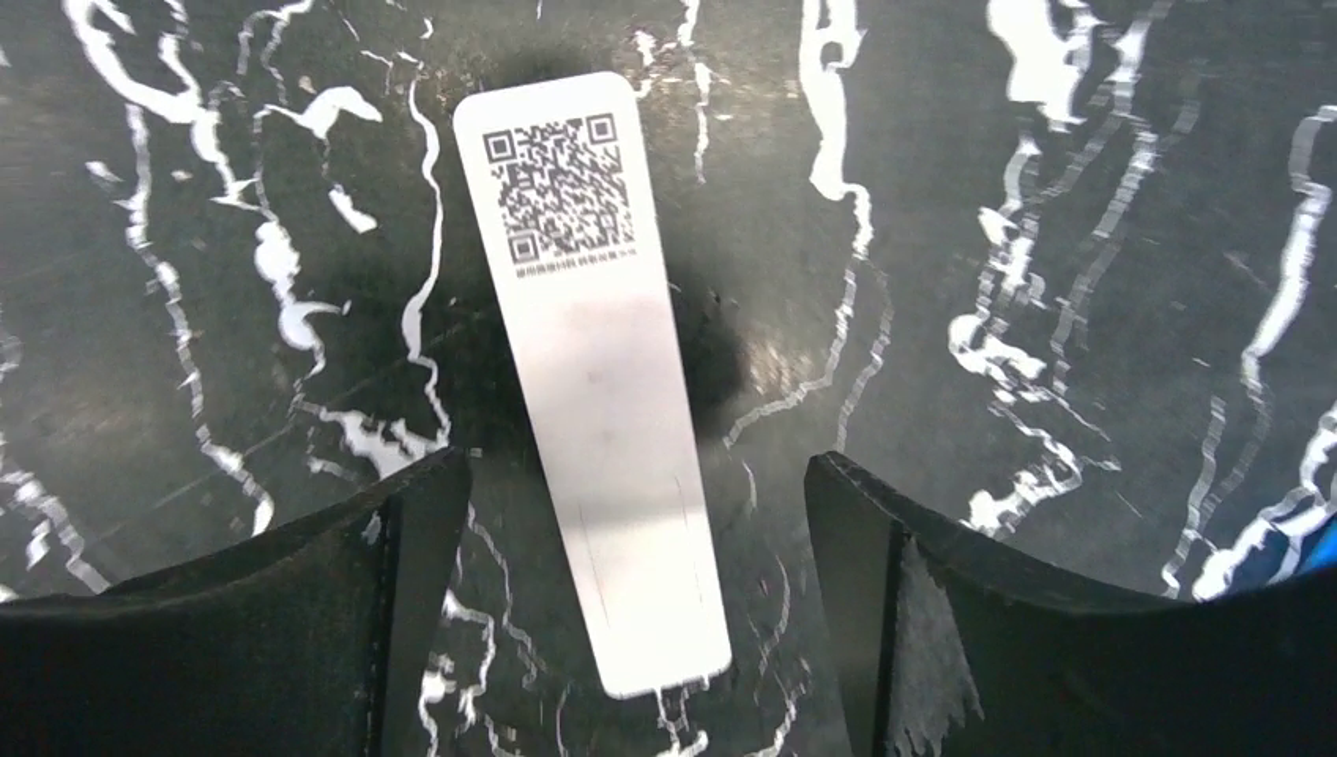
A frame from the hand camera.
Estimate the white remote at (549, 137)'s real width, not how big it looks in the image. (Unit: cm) It measures about 3.4 centimeters.
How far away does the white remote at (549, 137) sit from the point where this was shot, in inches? 5.2 inches.
